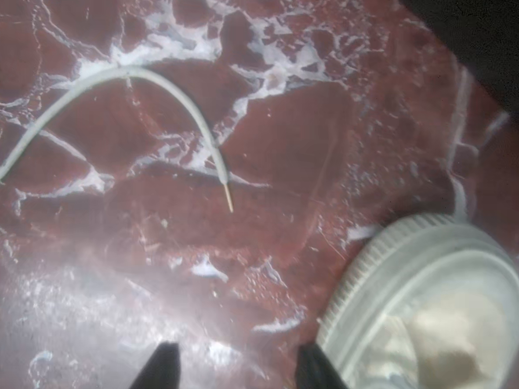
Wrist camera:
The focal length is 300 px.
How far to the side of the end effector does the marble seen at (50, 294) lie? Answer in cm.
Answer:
Left 12.6 centimeters.
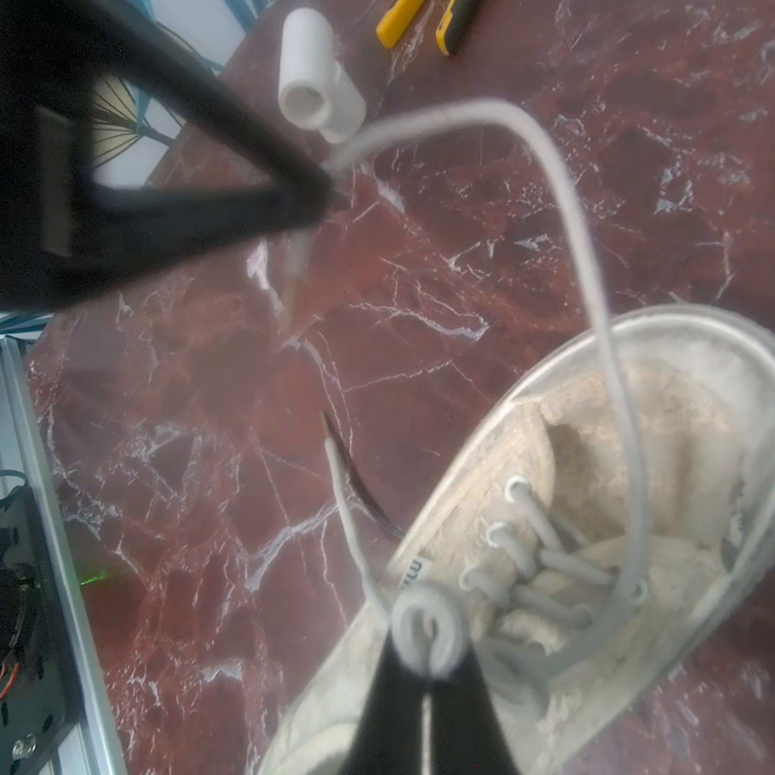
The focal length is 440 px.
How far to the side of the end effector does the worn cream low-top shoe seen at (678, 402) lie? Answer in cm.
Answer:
Right 7.7 centimeters.
